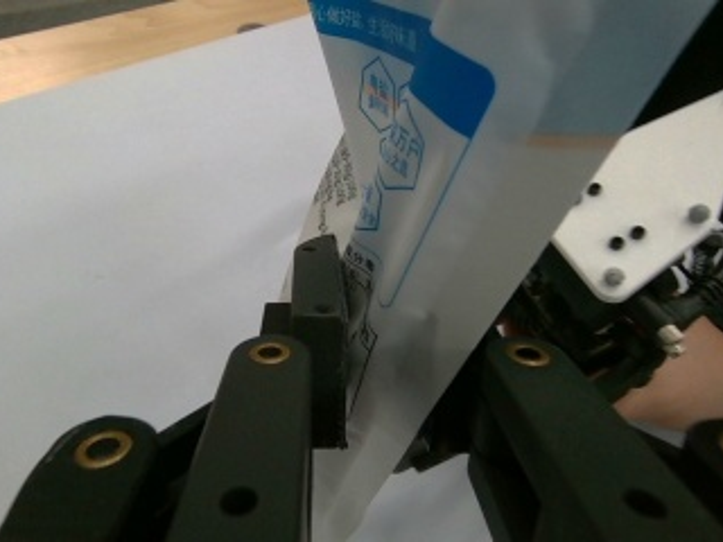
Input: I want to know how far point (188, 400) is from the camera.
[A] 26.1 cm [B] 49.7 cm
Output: A
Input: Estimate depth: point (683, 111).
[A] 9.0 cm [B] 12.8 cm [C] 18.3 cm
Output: C
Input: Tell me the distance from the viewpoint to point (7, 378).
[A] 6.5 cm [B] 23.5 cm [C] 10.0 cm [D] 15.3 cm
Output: B
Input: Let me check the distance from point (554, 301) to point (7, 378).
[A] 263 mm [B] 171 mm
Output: A
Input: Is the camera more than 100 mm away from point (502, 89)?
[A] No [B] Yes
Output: A
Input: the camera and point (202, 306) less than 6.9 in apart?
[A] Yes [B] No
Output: B
